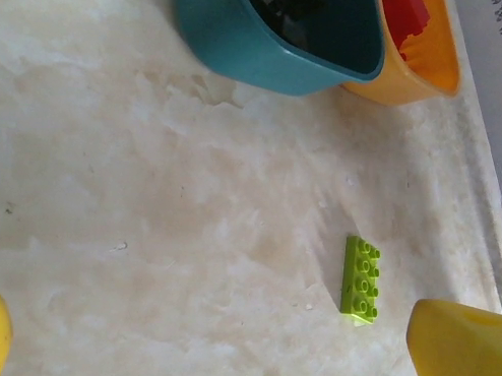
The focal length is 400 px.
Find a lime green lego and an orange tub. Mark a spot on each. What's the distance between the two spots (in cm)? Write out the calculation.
Lime green lego: at (360, 291), depth ≈ 31.0 cm
Orange tub: at (441, 69), depth ≈ 41.9 cm
Gap across the image ≈ 23.9 cm
Depth gap = 41.9 − 31.0 = 10.9 cm
Straight-line distance = √(gap across the image² + depth gap²) = √(23.9² + 10.9²) = 26.3 cm
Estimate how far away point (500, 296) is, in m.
0.532
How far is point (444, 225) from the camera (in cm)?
46.6
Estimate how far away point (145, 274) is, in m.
0.211
